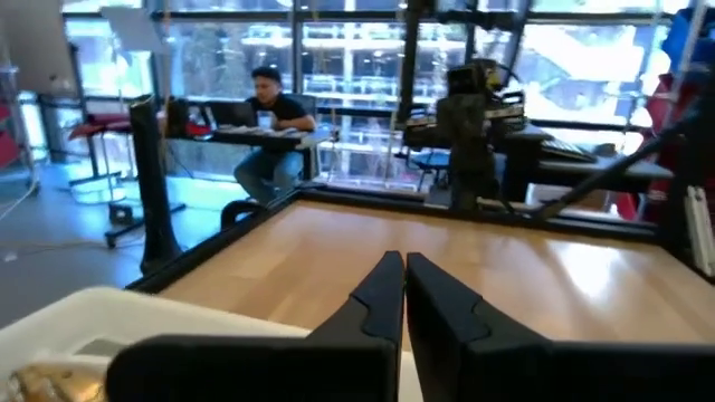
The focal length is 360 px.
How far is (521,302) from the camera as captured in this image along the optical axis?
0.453 meters

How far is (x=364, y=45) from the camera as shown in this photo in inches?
131.89

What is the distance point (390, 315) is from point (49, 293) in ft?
9.310

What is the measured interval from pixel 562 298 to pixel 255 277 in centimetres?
40.4

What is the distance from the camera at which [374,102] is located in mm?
3430

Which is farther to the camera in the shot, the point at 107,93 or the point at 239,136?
the point at 107,93

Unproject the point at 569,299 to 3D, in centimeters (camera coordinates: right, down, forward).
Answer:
(26.6, 12.2, 45.9)

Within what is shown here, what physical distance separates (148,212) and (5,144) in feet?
8.711

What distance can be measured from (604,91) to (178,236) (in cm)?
363.3

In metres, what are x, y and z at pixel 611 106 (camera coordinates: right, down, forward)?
(2.063, -0.805, 2.945)

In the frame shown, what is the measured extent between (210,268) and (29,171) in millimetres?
4716

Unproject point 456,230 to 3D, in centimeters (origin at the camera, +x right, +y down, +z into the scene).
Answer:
(17.8, 4.9, 67.4)

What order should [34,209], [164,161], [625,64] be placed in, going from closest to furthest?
[164,161]
[625,64]
[34,209]

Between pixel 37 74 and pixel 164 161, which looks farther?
pixel 37 74

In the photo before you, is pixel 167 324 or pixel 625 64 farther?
pixel 625 64

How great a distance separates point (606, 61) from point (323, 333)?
12.000 ft

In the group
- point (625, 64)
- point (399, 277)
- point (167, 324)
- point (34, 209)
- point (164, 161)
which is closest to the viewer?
point (399, 277)

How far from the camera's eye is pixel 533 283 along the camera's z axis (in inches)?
19.55

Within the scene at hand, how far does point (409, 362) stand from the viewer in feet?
0.927

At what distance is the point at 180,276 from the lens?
483 mm

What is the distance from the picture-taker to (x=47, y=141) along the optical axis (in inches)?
158.45

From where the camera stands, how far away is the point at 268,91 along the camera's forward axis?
272.7cm

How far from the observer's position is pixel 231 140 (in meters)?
2.249
